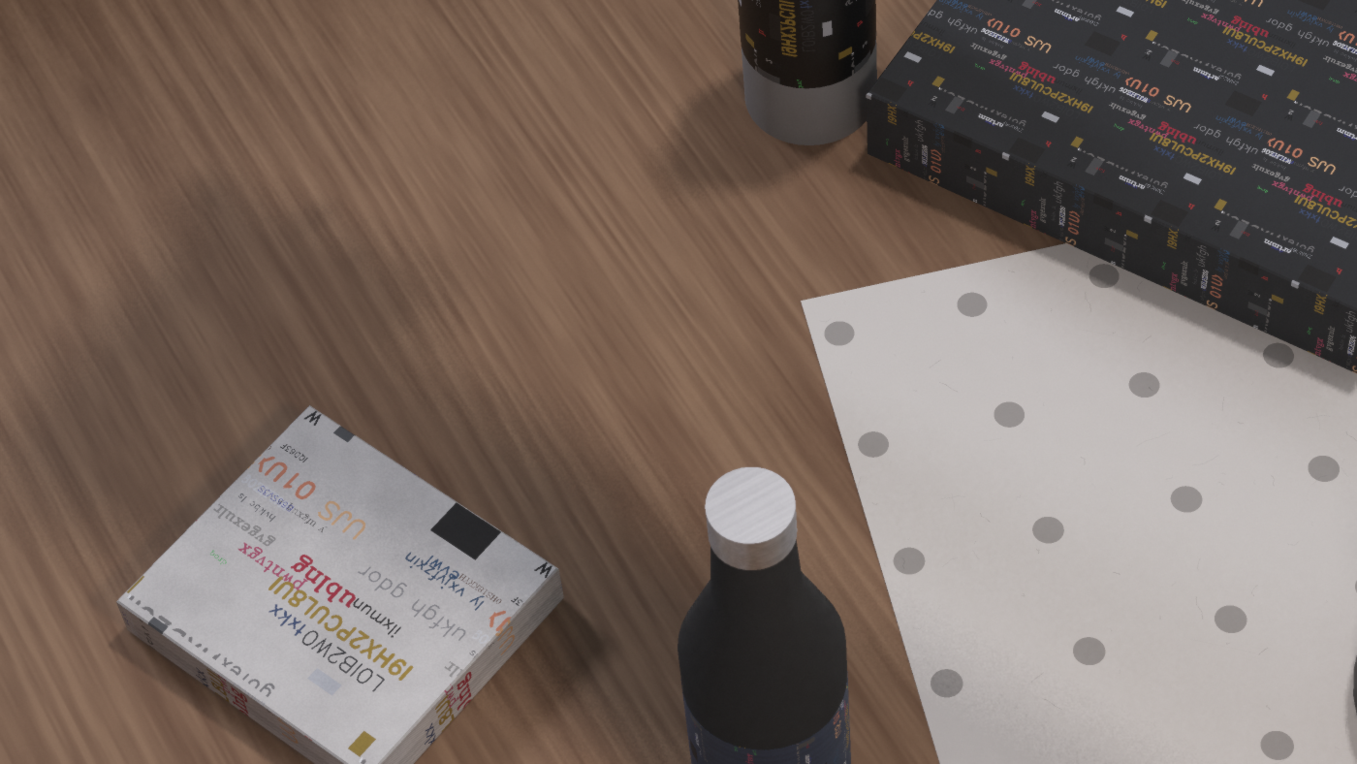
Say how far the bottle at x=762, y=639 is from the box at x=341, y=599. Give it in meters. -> 0.25 m
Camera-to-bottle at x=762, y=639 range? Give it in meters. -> 1.13 m
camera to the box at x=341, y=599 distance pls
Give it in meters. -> 1.32 m
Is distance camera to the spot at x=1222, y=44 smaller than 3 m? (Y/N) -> Y
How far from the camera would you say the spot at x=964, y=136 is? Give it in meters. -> 1.41 m
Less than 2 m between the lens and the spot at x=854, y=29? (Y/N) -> Y
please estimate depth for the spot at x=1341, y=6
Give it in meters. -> 1.44 m
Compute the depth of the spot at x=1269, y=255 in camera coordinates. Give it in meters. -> 1.36 m
